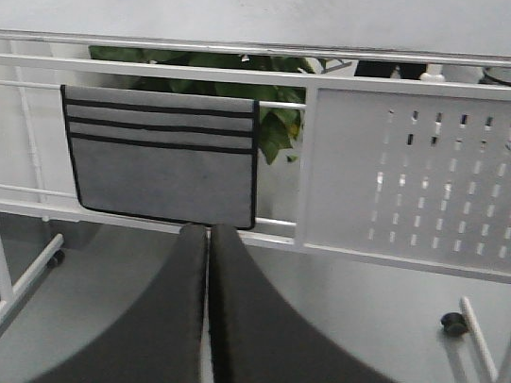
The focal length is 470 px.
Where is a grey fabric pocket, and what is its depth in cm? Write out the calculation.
Position in the image: (205, 136)
Edge pixels: (69, 149), (256, 165)
Apparent size = √((256 - 69)² + (165 - 149)²) = 188 px
Real size ≈ 36.1 cm
Depth = focal length × real size / apparent size = 470 × 36.1 / 188 = 90.2 cm
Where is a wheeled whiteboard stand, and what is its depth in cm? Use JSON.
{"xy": [402, 153], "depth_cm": 83.6}
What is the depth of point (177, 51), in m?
0.913
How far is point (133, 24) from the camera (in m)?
0.850
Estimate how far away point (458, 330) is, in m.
1.250
